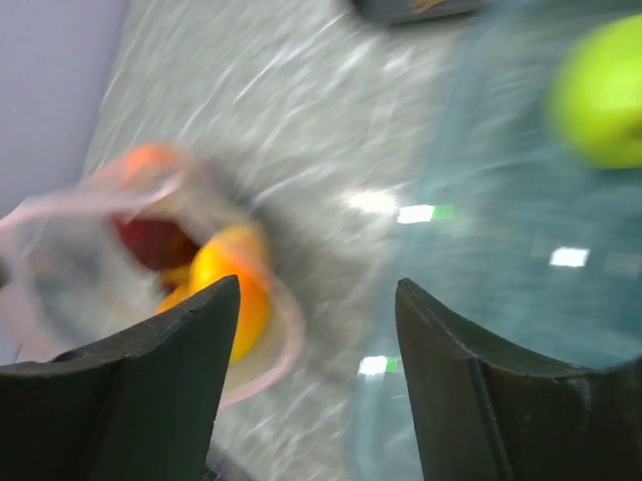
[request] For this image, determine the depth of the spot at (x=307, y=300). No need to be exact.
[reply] 371 millimetres.
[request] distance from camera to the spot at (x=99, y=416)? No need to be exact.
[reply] 61 millimetres.
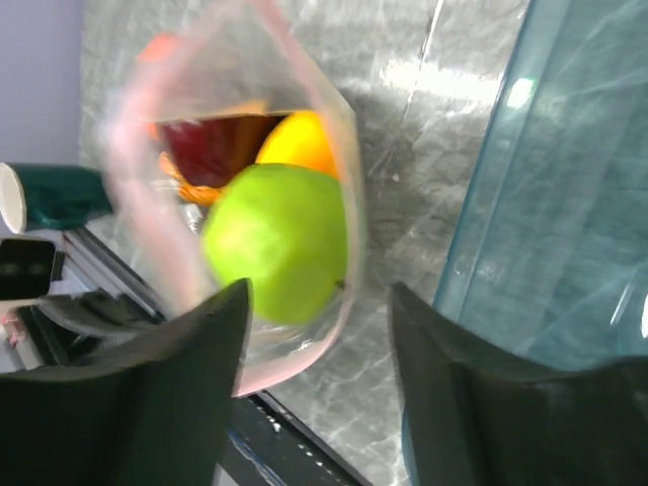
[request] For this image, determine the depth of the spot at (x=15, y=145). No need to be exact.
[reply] 553 millimetres.
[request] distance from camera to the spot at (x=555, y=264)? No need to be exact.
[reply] 234 millimetres.
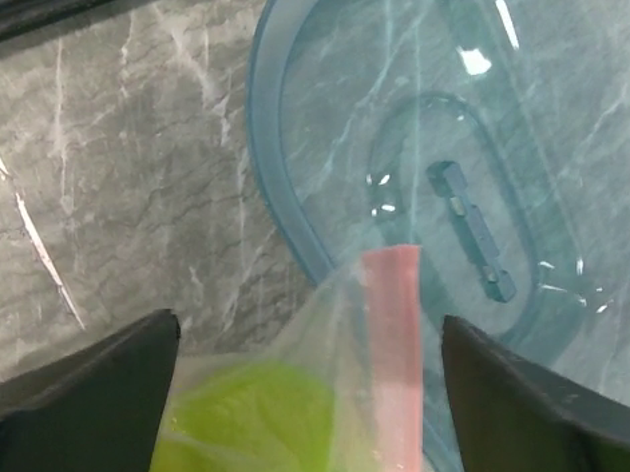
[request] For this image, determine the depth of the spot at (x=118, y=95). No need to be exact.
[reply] 226 millimetres.
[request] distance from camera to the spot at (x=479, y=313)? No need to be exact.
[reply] 344 millimetres.
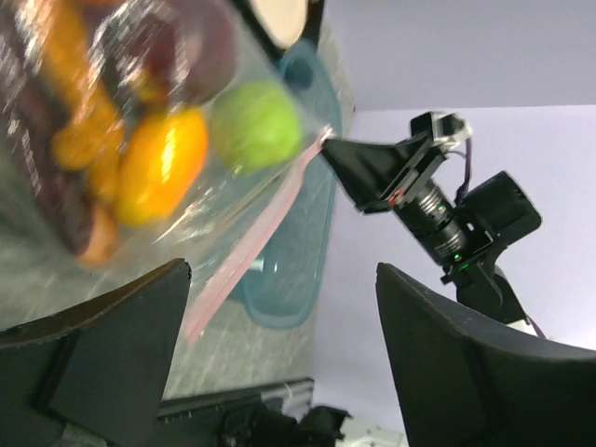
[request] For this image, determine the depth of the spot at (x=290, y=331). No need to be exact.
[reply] 692 millimetres.
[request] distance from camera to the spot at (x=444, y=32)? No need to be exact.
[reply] 719 millimetres.
